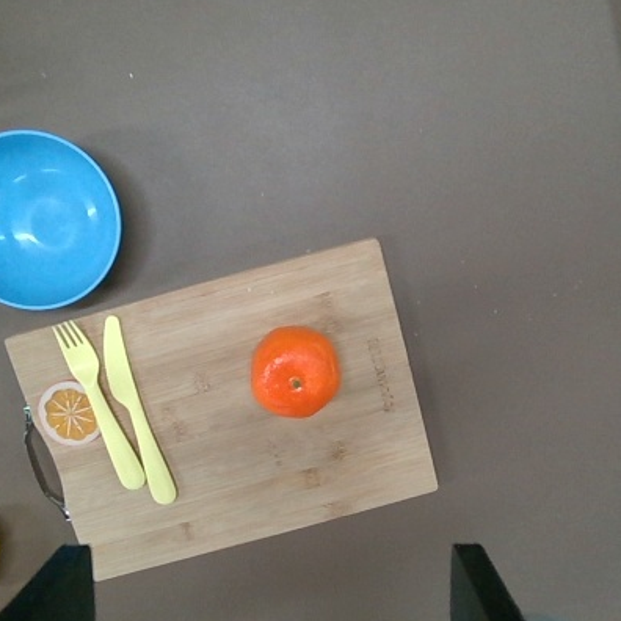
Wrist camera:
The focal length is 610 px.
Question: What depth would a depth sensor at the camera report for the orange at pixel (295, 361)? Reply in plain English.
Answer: From where the picture was taken, the orange at pixel (295, 361) is about 465 mm away.

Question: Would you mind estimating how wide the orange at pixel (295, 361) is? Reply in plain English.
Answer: The span of the orange at pixel (295, 361) from edge to edge is 69 mm.

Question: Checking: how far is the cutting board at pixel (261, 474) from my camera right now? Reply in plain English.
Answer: In camera coordinates, the cutting board at pixel (261, 474) has a depth of 544 mm.

